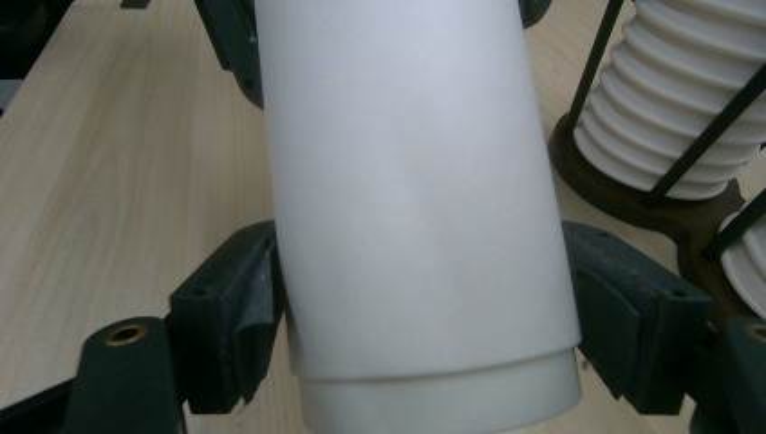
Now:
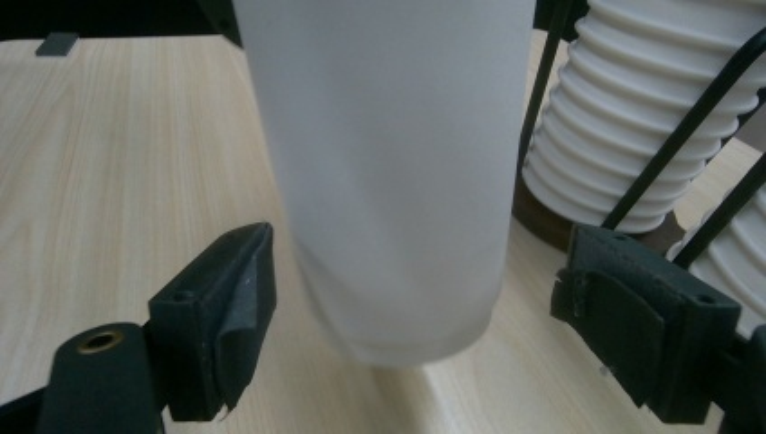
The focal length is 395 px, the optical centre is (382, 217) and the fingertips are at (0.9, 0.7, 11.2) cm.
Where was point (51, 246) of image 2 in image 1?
[133, 172]
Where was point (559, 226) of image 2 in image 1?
[606, 189]
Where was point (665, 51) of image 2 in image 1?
[719, 31]
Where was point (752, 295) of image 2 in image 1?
out of view
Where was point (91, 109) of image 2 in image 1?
[166, 57]
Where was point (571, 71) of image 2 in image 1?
[624, 50]
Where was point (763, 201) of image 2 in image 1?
out of view
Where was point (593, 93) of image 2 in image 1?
[644, 72]
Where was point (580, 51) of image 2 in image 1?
[635, 29]
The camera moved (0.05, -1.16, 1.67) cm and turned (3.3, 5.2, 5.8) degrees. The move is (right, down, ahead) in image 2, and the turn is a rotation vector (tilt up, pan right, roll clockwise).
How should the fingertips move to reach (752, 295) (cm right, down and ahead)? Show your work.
Same point in image 1: out of view, so can't triangulate
Depth by eye ≈ 15.4 cm
Right of the camera ≈ 14.6 cm
Down from the camera ≈ 3.1 cm
From the fingertips = (right, down, depth) − fingertips = (14.6, 3.1, 15.4) − (0.9, 0.7, 11.2) = (13.7, 2.4, 4.2) cm
Between the fingers? no
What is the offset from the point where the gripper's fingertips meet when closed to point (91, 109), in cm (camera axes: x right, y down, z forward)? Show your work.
Same point in image 1: (166, 57)
Lens distortion: small, but there's too little parallax to triangulate reliably
Depth by eye ≈ 26.5 cm
Right of the camera ≈ -19.8 cm
Down from the camera ≈ -7.3 cm
From the fingertips = (right, down, depth) − fingertips = (-19.8, -7.3, 26.5) − (0.9, 0.7, 11.2) = (-20.7, -8.0, 15.3) cm
Between the fingers? no
